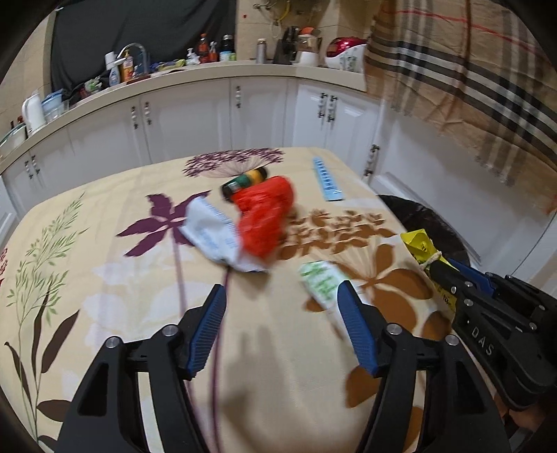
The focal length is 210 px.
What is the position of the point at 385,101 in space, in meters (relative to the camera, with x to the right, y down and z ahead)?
(0.320, -0.405, 0.508)

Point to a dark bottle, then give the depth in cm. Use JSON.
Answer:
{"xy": [243, 181], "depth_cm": 25.1}

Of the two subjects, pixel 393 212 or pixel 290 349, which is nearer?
pixel 290 349

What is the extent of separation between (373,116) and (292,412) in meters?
0.75

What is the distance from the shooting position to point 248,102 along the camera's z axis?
90.9cm

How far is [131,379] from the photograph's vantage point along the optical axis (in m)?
0.05

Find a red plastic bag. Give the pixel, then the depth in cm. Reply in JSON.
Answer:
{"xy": [264, 216], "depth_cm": 17.9}

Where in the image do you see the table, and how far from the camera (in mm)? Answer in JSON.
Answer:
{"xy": [104, 278], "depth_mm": 158}

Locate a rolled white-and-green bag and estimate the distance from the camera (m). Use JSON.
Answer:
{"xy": [321, 282], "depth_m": 0.159}

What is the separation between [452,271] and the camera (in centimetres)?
12.6

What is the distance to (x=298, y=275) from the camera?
0.18m

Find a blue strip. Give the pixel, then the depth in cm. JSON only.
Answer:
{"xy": [327, 181], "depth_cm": 28.2}

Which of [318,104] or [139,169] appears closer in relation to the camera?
[139,169]

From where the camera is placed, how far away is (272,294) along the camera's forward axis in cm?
16.9

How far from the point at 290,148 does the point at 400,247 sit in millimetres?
269

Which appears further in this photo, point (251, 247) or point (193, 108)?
point (193, 108)

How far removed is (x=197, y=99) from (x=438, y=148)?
978mm

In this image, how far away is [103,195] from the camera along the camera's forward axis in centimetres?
26.0

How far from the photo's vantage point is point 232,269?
7.24 inches

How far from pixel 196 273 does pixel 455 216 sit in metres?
0.58

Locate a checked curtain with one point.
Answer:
[469, 70]

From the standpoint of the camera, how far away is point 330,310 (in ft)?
0.52

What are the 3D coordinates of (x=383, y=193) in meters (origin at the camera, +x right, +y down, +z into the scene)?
(0.341, -0.134, 0.650)
